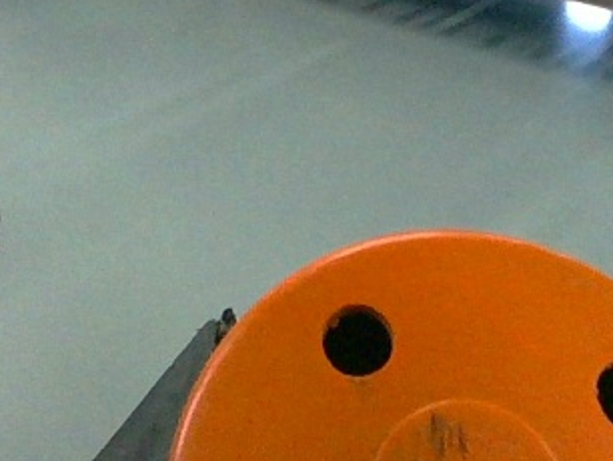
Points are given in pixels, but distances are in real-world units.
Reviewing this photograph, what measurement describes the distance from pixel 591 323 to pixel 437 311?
0.013 m

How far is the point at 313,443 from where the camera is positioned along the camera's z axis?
0.221 feet

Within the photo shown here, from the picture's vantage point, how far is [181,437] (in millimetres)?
67

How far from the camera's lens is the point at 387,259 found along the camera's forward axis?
0.067 meters

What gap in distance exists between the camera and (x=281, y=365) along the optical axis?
67mm

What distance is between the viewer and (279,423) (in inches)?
2.65

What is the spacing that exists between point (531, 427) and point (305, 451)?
1.9 cm

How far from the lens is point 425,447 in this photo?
6.7 centimetres

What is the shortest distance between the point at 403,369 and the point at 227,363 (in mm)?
14

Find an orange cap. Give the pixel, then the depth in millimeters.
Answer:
[461,447], 67 millimeters

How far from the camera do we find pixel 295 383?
0.067 m

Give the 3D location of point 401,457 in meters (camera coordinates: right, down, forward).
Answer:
(0.008, 0.018, 0.067)

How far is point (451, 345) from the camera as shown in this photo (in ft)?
0.220

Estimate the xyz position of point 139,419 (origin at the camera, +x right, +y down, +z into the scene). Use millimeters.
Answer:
(-15, 17, 76)
